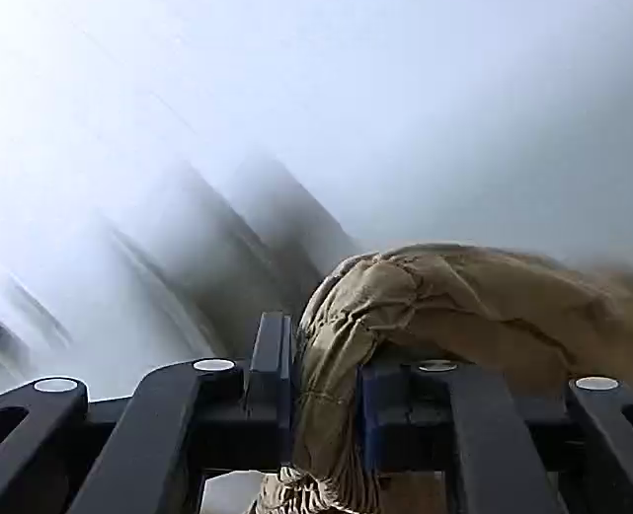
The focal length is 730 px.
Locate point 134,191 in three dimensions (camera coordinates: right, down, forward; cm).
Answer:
(-30.0, -10.4, 120.7)

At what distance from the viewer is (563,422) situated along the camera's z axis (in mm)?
87

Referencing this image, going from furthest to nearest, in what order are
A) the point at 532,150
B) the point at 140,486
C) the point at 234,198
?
1. the point at 234,198
2. the point at 532,150
3. the point at 140,486

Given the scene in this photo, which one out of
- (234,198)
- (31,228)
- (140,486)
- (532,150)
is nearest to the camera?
(140,486)

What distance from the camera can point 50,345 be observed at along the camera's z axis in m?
1.752

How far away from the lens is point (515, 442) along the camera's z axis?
0.079 m

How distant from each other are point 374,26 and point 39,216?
0.874 meters

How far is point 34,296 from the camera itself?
163.3 cm

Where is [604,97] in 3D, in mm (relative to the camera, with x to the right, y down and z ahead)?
(296, -157, 713)

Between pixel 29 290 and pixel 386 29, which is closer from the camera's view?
pixel 386 29

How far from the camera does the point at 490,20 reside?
733 millimetres

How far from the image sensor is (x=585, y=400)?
8.7 cm

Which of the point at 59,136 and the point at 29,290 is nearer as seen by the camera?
the point at 59,136

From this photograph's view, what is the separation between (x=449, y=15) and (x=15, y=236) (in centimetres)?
110.5

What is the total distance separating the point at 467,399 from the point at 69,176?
49.98 inches

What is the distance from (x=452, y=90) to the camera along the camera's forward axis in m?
0.814

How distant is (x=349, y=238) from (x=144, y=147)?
0.349 m

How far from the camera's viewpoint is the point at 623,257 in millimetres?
713

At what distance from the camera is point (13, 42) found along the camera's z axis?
3.641ft

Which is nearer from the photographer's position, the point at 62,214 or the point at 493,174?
the point at 493,174

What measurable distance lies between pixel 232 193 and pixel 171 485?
103.5 centimetres

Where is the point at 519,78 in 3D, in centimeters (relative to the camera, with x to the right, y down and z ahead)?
(21.9, -18.8, 76.6)

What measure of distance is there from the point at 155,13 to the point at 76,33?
0.555 ft
